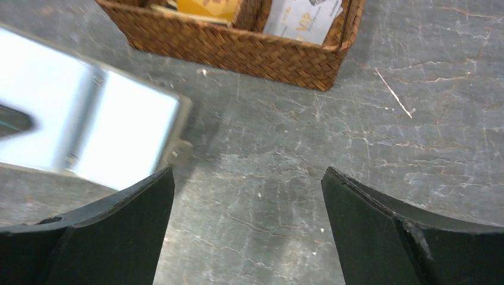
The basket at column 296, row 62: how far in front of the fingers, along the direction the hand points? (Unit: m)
0.139

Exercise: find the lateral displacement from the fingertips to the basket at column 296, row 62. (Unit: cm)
right 4.7

